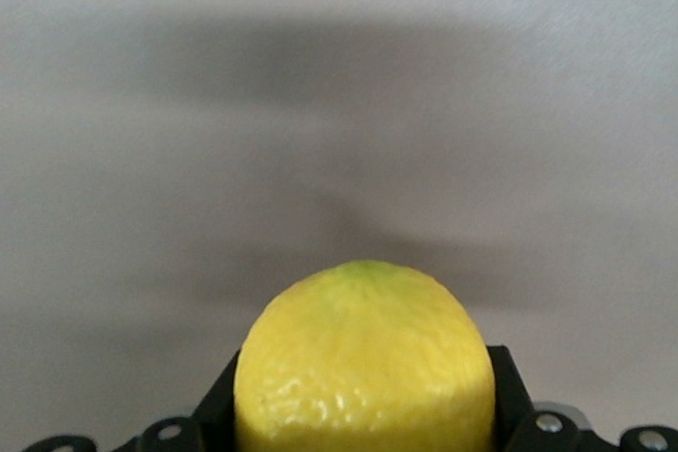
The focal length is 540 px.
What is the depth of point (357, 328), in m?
0.121
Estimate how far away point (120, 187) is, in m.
0.214
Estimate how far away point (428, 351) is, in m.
0.120
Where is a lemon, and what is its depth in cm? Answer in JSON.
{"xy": [364, 391], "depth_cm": 11.1}
